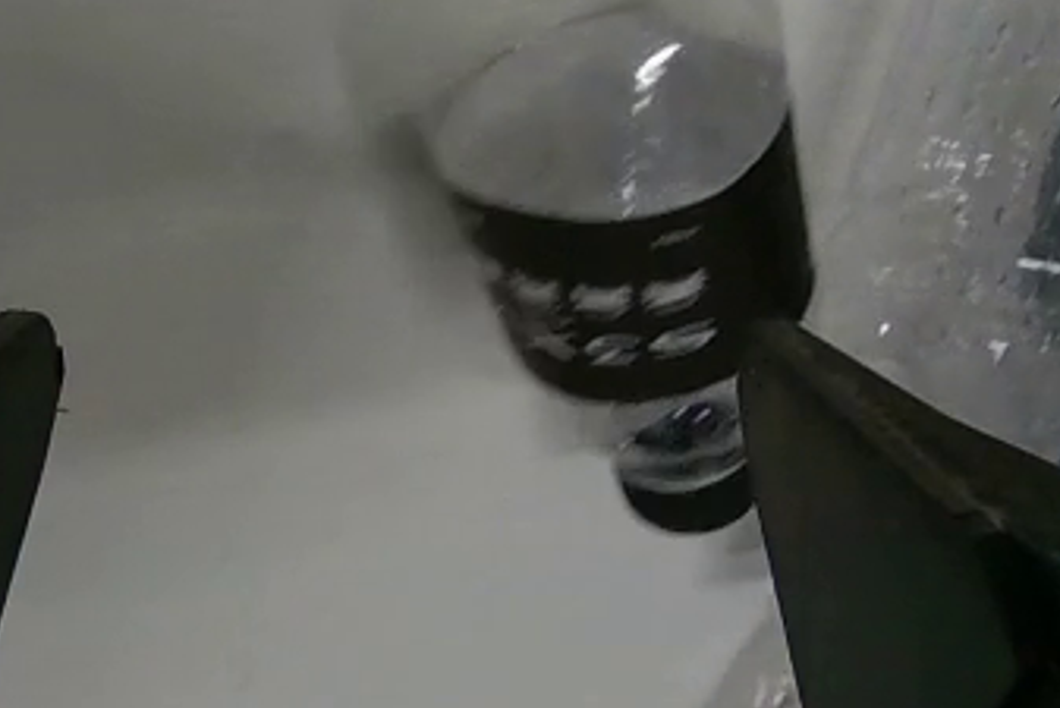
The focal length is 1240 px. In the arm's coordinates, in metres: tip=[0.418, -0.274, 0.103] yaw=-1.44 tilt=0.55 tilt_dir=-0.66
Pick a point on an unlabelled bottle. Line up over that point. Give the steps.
Unlabelled bottle: at (1042, 130)
Where the gripper would land: (214, 81)
Offset right in the image ~ 0.204 m
Offset up in the image ~ -0.047 m
Image right, in the arm's axes = (cos(yaw), sin(yaw)) = (cos(-1.44), sin(-1.44)) = (0.130, -0.991)
Image up, in the arm's axes = (-sin(yaw), cos(yaw)) = (0.991, 0.130)
Move = offset right * image right + offset up * image up = 0.204 * (0.130, -0.991) + (-0.047) * (0.991, 0.130) = (-0.020, -0.208) m
New position = tip + move = (0.418, -0.274) + (-0.020, -0.208) = (0.398, -0.482) m
Distance to move = sqrt((-0.020)**2 + (-0.208)**2) = 0.209 m
Already lined up (within 0.02 m)? 0.209 >= 0.02, so no
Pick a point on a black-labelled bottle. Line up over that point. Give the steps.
Black-labelled bottle: at (618, 209)
Where the gripper would land: (214, 81)
Offset right in the image ~ 0.045 m
Offset up in the image ~ -0.004 m
Image right, in the arm's axes = (cos(yaw), sin(yaw)) = (cos(-1.44), sin(-1.44)) = (0.130, -0.991)
Image up, in the arm's axes = (-sin(yaw), cos(yaw)) = (0.991, 0.130)
Move = offset right * image right + offset up * image up = 0.045 * (0.130, -0.991) + (-0.004) * (0.991, 0.130) = (0.002, -0.045) m
New position = tip + move = (0.418, -0.274) + (0.002, -0.045) = (0.420, -0.319) m
Distance to move = sqrt(0.002**2 + (-0.045)**2) = 0.045 m
Already lined up (within 0.02 m)? 0.045 >= 0.02, so no
